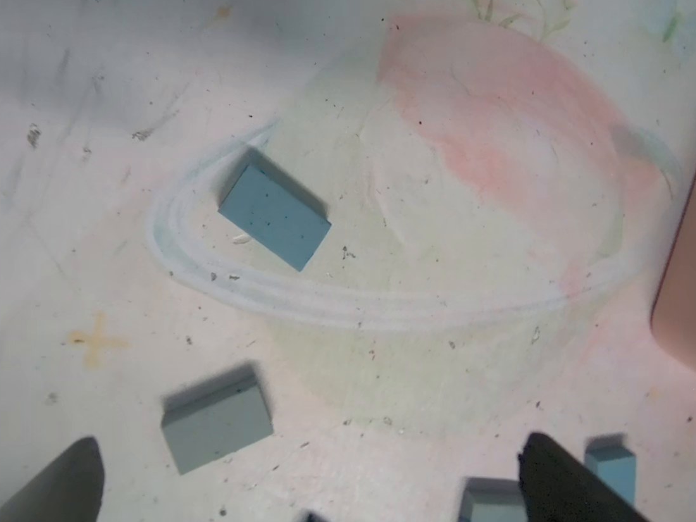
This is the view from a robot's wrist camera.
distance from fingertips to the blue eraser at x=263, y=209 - 10.2 centimetres
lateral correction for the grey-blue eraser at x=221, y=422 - left
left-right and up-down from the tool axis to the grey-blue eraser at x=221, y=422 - 4.0 centimetres left, 8.0 centimetres down
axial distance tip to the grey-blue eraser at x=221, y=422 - 6.5 centimetres
